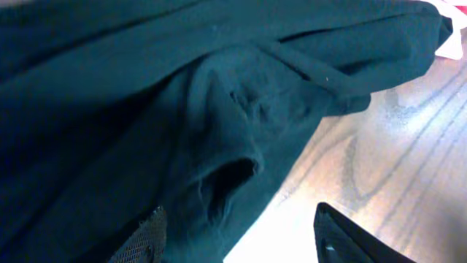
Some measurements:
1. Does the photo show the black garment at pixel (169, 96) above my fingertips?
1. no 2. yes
2.
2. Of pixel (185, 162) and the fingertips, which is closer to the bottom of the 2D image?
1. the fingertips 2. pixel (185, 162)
1.
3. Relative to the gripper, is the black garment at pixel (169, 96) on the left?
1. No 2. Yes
2.
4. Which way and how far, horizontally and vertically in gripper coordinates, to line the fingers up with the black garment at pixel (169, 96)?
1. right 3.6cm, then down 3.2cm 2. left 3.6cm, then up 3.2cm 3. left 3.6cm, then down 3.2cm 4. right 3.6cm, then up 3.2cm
2.
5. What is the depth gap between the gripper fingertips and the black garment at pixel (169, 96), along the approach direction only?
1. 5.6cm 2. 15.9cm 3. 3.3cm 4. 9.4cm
1.
